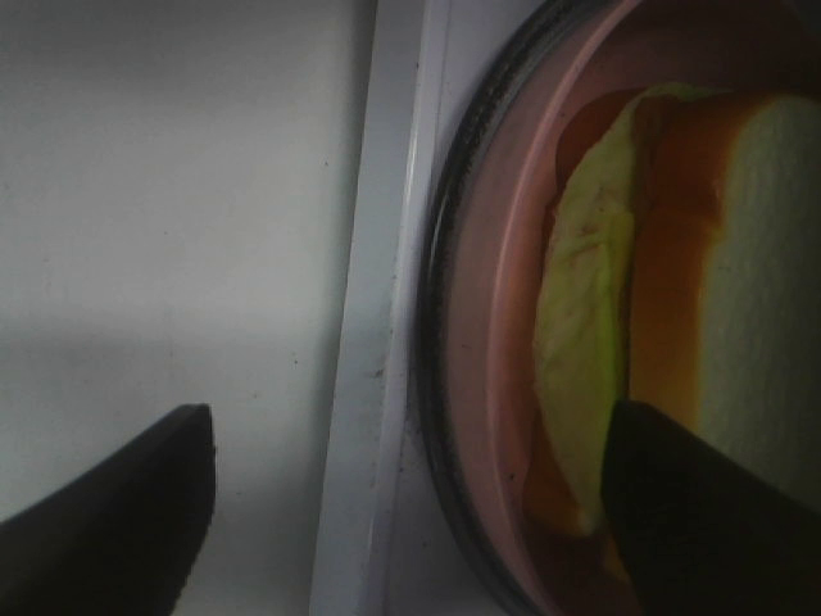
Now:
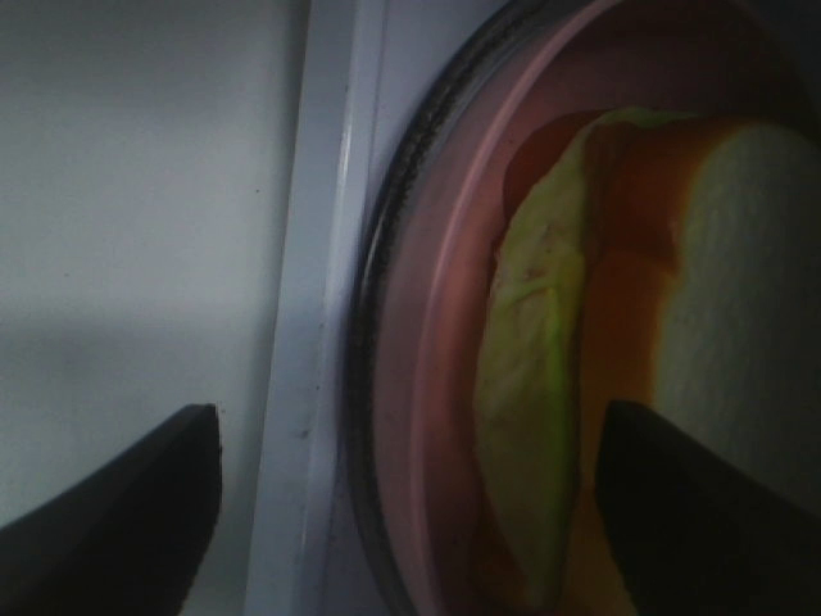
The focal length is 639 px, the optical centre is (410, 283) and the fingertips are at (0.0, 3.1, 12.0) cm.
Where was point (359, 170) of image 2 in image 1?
[427, 140]
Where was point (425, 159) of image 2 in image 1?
[486, 130]
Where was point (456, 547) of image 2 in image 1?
[513, 479]
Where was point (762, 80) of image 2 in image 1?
[792, 61]
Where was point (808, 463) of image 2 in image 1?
out of view
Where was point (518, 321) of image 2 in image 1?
[573, 272]
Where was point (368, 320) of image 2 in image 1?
[439, 271]
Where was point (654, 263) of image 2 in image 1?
[699, 217]
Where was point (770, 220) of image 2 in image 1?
[803, 183]
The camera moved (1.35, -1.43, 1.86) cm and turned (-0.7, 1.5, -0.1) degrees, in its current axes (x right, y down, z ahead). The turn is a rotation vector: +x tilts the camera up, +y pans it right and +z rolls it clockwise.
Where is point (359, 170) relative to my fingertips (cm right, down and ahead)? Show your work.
Same point in image 1: (427, 140)
Lens distortion: small
Without the rotation = (427, 140) rotated by (0.7, -1.5, 0.1) degrees = (411, 132)
Disparity in x = 411 - 359 = 52 px
Pixels from centre = 411 - 410 = 1 px
Depth = (focal length * move right - pixels from centre * move ahead) / disparity = (639 * 1.35 - 1 * 1.86) / 52 = (862.65 - 1.86) / 52 = 860.79 / 52 = 16.6 cm
Right of the camera = (x - centre x) * depth / focal length = (359 - 410) * 16.6 / 639 = -1.3 cm
Down from the camera = (y - centre y) * depth / focal length = (170 - 283) * 16.6 / 639 = -2.9 cm
Offset = (right, down, depth) - fingertips = (-1.3, -2.9, 16.6) - (0.0, 3.1, 12.0) = (-1.3, -6.0, 4.6) cm
Would closing now pinch that exact spot? no
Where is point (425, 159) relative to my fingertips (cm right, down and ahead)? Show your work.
Same point in image 1: (486, 130)
Lens distortion: small
Without the rotation = (486, 130) rotated by (0.7, -1.5, 0.1) degrees = (470, 122)
Disparity in x = 470 - 425 = 45 px
Pixels from centre = 470 - 410 = 60 px
Depth = (focal length * move right - pixels from centre * move ahead) / disparity = (639 * 1.35 - 60 * 1.86) / 45 = (862.65 - 111.6) / 45 = 751.05 / 45 = 16.7 cm
Right of the camera = (x - centre x) * depth / focal length = (425 - 410) * 16.7 / 639 = 0.4 cm
Down from the camera = (y - centre y) * depth / focal length = (159 - 283) * 16.7 / 639 = -3.2 cm
Offset = (right, down, depth) - fingertips = (0.4, -3.2, 16.7) - (0.0, 3.1, 12.0) = (0.4, -6.3, 4.7) cm
Would closing now pinch that exact spot? no
